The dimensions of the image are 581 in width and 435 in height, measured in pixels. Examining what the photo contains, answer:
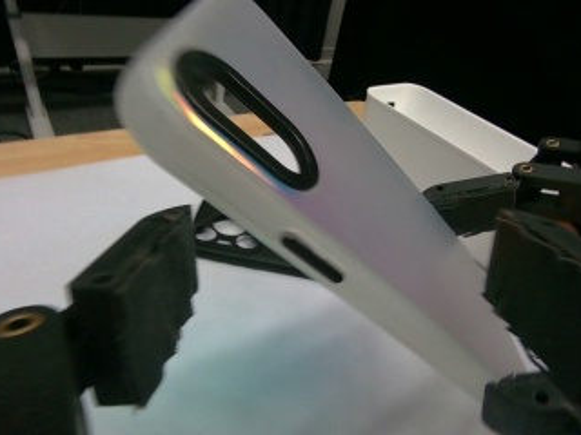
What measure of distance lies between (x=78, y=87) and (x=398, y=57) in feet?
4.781

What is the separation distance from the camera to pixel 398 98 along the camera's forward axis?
1.539 feet

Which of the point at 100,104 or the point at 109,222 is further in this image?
the point at 100,104

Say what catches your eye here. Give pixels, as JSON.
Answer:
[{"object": "case", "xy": [358, 209]}]

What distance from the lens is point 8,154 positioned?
42.0 centimetres

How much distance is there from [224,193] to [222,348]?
0.203m

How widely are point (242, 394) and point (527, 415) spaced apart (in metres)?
0.185

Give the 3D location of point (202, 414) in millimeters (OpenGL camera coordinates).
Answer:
(-51, -115, -231)

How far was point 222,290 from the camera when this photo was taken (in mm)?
303

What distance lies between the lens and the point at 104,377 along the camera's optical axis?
0.071 m

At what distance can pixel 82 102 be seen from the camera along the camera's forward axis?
5.773 feet

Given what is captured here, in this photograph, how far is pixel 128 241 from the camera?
81 mm

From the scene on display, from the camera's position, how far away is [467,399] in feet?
0.868

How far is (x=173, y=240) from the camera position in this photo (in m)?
0.085

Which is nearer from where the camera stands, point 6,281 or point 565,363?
point 565,363

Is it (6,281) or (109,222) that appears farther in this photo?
(109,222)

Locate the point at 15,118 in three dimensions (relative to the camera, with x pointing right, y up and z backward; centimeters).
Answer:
(-106.7, 38.5, -156.8)
